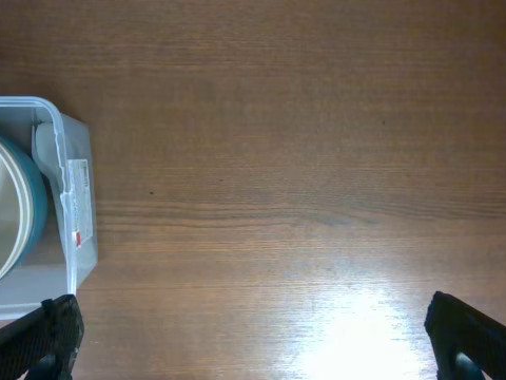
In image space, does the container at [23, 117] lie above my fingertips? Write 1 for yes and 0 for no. 1.
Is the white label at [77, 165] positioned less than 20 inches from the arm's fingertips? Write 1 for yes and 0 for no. 1
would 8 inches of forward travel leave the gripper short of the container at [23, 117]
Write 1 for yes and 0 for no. 1
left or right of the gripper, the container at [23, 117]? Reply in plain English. Left, judging by the image.
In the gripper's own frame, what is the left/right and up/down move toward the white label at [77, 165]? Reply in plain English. It's 6.4 inches to the left and 1.7 inches down.
